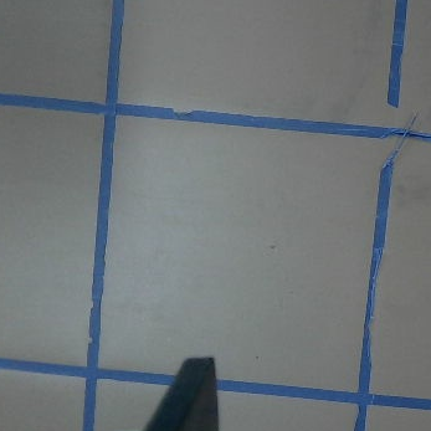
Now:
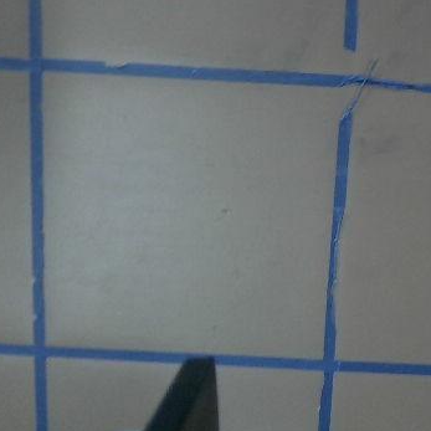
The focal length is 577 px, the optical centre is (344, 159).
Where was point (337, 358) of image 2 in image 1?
[371, 391]
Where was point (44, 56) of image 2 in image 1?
[118, 102]
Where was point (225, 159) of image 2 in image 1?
[275, 200]
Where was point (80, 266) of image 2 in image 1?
[136, 294]
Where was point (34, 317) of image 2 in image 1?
[89, 340]
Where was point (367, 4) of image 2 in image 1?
[409, 66]
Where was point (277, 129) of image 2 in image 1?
[324, 174]
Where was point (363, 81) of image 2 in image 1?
[403, 133]
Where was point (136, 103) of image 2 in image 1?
[198, 146]
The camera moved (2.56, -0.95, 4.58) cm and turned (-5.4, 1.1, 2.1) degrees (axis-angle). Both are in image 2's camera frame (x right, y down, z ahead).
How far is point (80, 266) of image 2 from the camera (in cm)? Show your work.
In image 1: (136, 294)
Lens distortion: small
With the camera's turn undone = (136, 294) rotated by (5.4, -1.1, -2.1) degrees = (131, 246)
Disparity in x = 131 - 80 = 51 px
Pixels from centre = 131 - 344 = -213 px
Depth = (focal length × move right - pixels from centre × move ahead) / disparity = (577 × 2.56 - (-213) × 4.58) / 51 = (1477.12 - (-975.54)) / 51 = 2452.66 / 51 = 48.1 cm
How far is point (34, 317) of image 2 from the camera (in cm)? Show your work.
In image 1: (89, 340)
Lens distortion: small
With the camera's turn undone = (89, 340) rotated by (5.4, -1.1, -2.1) degrees = (88, 292)
Disparity in x = 88 - 34 = 54 px
Pixels from centre = 88 - 344 = -256 px
Depth = (focal length × move right - pixels from centre × move ahead) / disparity = (577 × 2.56 - (-256) × 4.58) / 54 = (1477.12 - (-1172.48)) / 54 = 2649.6 / 54 = 49.1 cm
